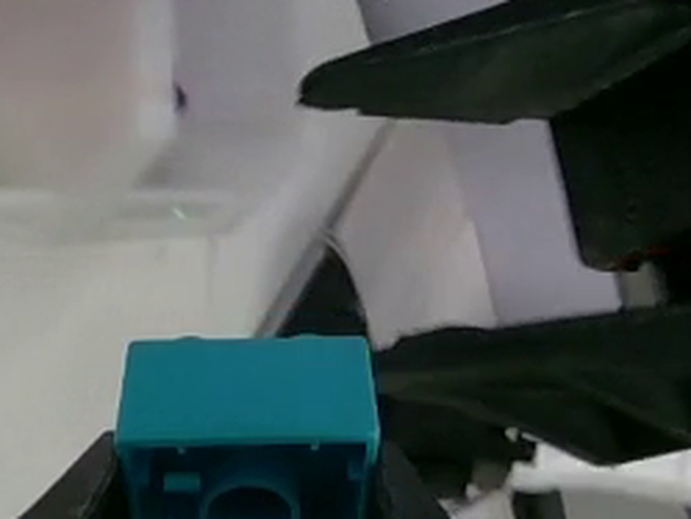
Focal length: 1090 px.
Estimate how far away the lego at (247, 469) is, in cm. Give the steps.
Real size ≈ 2.9 cm
Edge pixels: (123, 469), (370, 469)
Apparent size = 370 − 123 = 247 px
Distance from the camera = focal length × real size / apparent size = 1090 × 2.9 / 247 = 12.8 cm
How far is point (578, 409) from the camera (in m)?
0.224
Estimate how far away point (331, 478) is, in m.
0.129
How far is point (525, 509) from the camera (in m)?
1.036
